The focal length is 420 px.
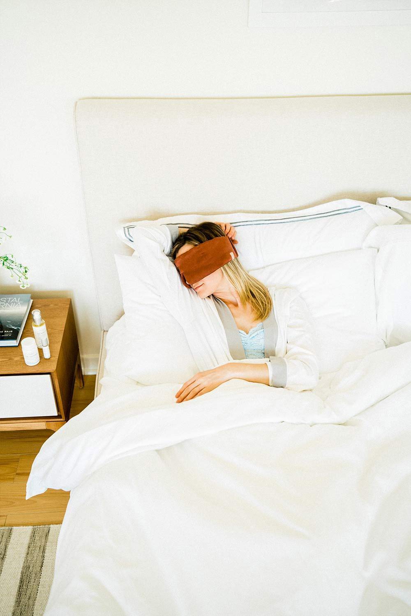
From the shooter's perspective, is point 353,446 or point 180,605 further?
point 353,446

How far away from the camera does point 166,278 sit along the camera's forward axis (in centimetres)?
140

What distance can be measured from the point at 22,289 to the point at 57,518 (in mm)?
936

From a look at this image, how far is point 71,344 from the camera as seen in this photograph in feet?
5.88

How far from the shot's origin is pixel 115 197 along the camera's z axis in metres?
1.57

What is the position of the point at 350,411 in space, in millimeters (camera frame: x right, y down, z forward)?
(388, 276, 1120)

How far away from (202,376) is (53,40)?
121 centimetres

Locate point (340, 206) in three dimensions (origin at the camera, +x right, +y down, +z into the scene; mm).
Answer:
(511, -386, 1589)

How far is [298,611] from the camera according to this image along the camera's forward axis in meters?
0.78

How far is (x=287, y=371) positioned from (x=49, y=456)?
0.72 metres

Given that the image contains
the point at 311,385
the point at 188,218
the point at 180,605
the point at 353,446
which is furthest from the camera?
the point at 188,218

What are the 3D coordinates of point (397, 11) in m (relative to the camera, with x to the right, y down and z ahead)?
(0.64, -0.99, 1.40)

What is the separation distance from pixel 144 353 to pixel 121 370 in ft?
0.35

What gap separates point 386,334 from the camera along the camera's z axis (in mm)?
1480

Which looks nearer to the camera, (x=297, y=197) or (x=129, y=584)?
(x=129, y=584)

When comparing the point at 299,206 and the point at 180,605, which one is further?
the point at 299,206

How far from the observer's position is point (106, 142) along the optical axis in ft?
4.83

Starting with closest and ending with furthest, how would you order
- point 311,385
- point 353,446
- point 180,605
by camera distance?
1. point 180,605
2. point 353,446
3. point 311,385

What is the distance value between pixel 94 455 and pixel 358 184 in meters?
1.34

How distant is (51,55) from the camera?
1.42m

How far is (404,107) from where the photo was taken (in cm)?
150

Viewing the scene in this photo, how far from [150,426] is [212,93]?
1.19m

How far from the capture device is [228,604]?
0.79m
